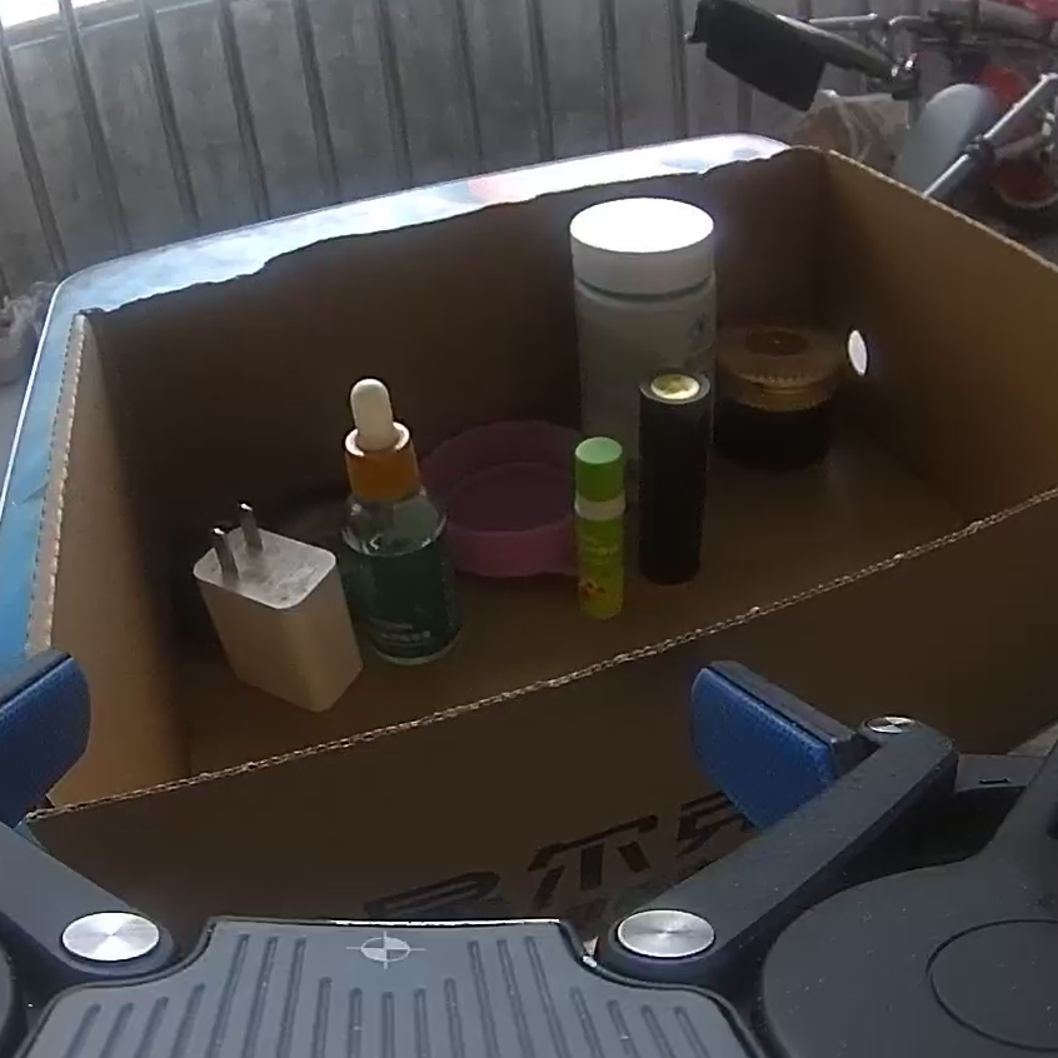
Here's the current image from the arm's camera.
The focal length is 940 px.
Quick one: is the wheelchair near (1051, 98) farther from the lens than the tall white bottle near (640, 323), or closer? farther
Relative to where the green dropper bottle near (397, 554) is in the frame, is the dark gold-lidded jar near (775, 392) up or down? up
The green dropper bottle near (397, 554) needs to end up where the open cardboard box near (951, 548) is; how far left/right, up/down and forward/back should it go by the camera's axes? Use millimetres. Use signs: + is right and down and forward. 110, -12, -117
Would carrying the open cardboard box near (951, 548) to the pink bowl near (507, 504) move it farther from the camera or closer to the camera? farther
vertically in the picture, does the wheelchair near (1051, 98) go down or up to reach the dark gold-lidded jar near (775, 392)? down
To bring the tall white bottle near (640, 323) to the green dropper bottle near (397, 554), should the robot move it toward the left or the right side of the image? left
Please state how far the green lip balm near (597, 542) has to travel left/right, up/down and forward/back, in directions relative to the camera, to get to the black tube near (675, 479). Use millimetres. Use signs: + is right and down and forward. 26, -20, 2
